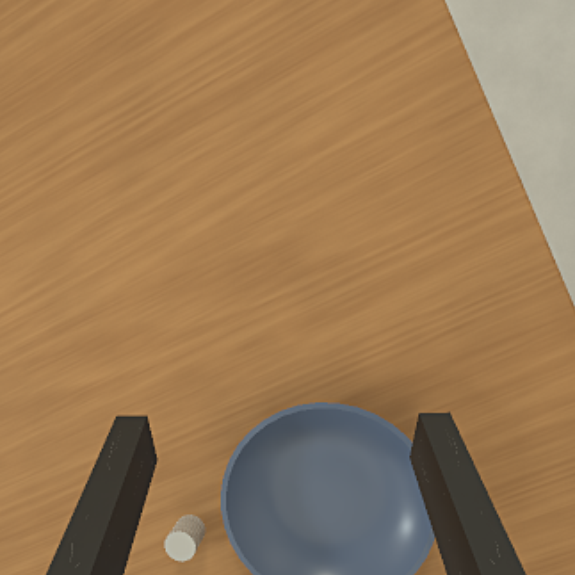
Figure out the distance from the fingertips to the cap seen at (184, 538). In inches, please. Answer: 6.3 in
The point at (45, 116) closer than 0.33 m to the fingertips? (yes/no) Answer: yes
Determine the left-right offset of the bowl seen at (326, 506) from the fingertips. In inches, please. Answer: 1.0 in right
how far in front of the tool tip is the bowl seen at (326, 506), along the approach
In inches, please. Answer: 2.7 in
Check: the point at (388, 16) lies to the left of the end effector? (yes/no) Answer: no
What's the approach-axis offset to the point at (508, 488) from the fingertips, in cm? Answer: 6.8 cm
